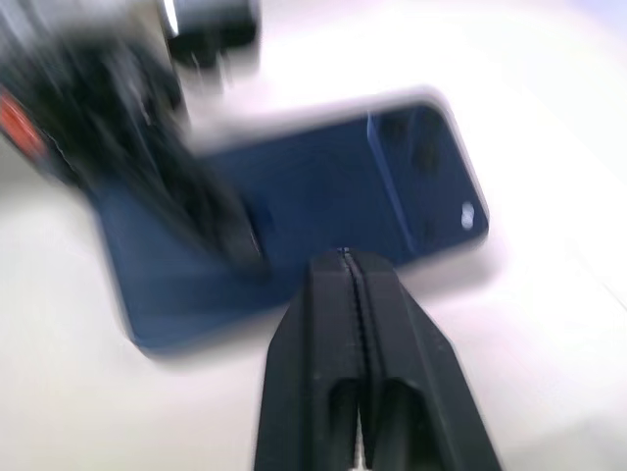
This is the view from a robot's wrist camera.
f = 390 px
How far is the spot at (382, 315) from me, looking through this camera?
a) 1.3 centimeters
b) 3.8 centimeters
c) 6.6 centimeters
d) 2.2 centimeters
Answer:
c) 6.6 centimeters
whats closer to the camera the spot at (125, 177) or the spot at (383, 338)
a) the spot at (125, 177)
b) the spot at (383, 338)
Answer:
b) the spot at (383, 338)
For the log: distance between the spot at (269, 374) and the spot at (383, 338)?
Answer:
1.9 centimeters
Tell me how far into the scene the spot at (51, 17) sits, measured from the camera.
a) 101.9 centimeters
b) 25.2 centimeters
c) 12.5 centimeters
d) 50.6 centimeters
Answer:
c) 12.5 centimeters
